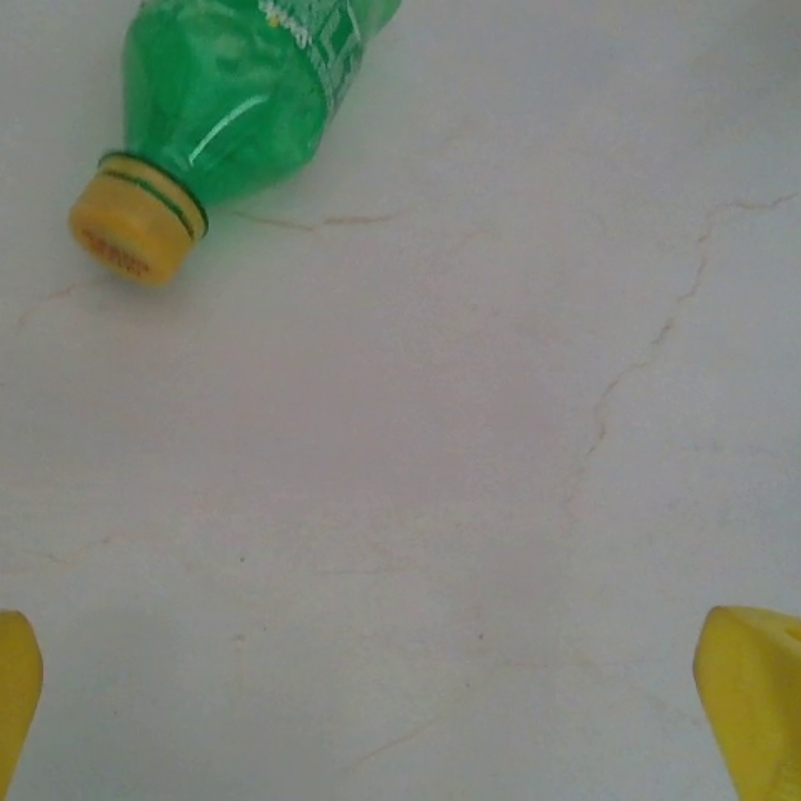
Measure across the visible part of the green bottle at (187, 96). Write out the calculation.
Real size: about 5.5 cm
Edges: (124, 60), (305, 163)
Apparent size = sqrt((305 - 124)^2 + (163 - 60)^2) = 208 px
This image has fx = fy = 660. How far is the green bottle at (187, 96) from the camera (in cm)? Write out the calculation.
Distance = focal length * real size / apparent size = 660 * 5.5 / 208 = 17.5 cm
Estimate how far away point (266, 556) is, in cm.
17.8
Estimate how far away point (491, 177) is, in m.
0.258
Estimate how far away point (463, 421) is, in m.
0.215
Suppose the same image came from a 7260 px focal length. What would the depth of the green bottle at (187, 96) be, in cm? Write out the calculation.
Distance = focal length * real size / apparent size = 7260 * 5.5 / 208 = 192.0 cm
